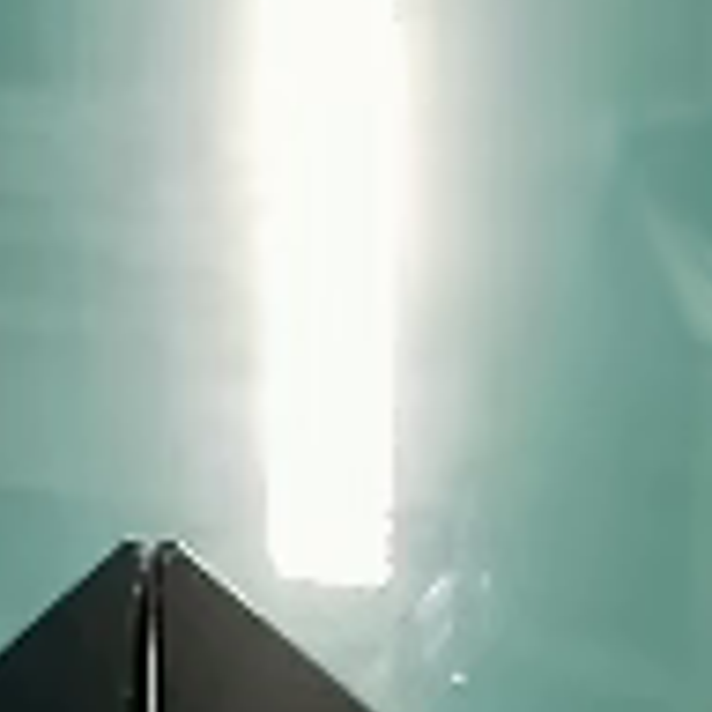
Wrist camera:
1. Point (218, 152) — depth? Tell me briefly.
About 27.8 cm.
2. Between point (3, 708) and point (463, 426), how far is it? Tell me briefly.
It's about 16.2 cm.
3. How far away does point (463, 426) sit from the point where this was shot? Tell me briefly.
Estimated at 27.9 cm.
